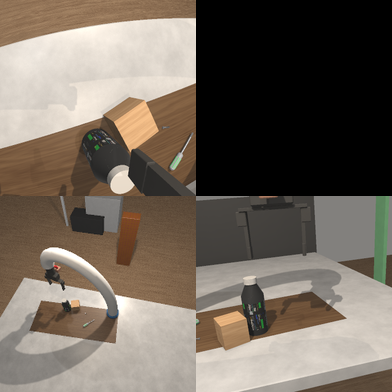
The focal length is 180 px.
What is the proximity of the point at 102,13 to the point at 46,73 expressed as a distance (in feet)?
3.683

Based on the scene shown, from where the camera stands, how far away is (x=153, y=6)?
1.321 metres

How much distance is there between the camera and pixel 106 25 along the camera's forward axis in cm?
29.2

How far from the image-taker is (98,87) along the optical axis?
0.971 feet

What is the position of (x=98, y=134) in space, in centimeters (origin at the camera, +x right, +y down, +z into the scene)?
(0.1, 5.5, 26.8)

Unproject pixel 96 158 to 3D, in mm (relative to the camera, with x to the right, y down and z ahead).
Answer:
(0, 73, 207)

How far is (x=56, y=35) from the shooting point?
27.3cm

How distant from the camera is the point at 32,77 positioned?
268mm

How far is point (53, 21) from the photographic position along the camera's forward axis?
1.140 metres

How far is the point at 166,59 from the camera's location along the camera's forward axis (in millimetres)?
325

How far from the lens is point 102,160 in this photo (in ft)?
0.657

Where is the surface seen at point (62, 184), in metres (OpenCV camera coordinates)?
(-0.060, 0.159, 0.295)

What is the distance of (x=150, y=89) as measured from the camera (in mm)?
321
